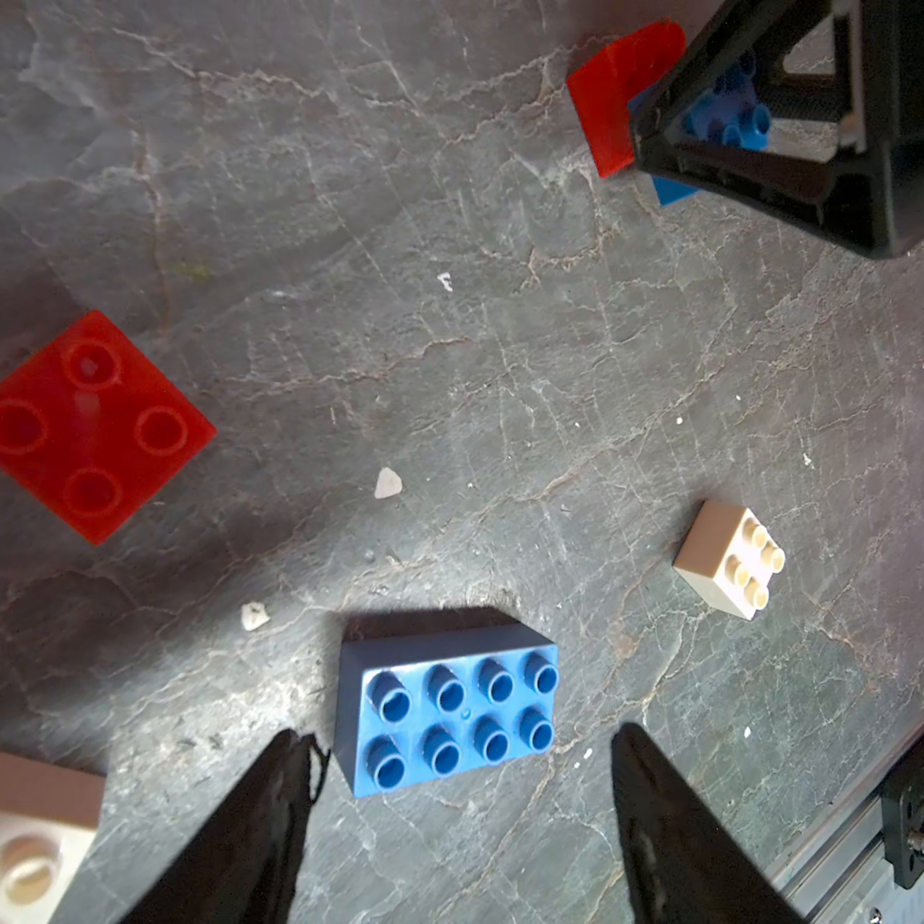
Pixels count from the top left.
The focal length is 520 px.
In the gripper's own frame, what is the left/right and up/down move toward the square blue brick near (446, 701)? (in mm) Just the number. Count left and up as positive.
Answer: [4, -32]
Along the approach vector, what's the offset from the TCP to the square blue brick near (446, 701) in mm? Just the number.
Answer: 37
